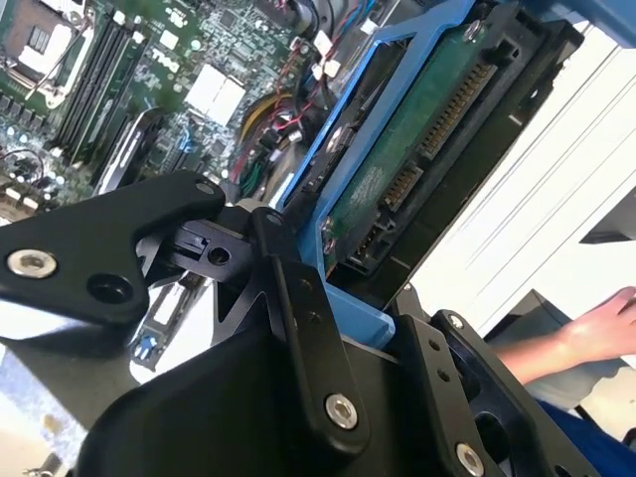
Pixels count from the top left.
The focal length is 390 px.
which is nearer, the surface at (347,23) or the surface at (75,148)
Answer: The surface at (347,23)
How far is the surface at (609,331) from where the picture was taken?
Answer: About 629 mm
Which one is more in the foreground, the surface at (242,440) or the surface at (619,442)?
Answer: The surface at (242,440)
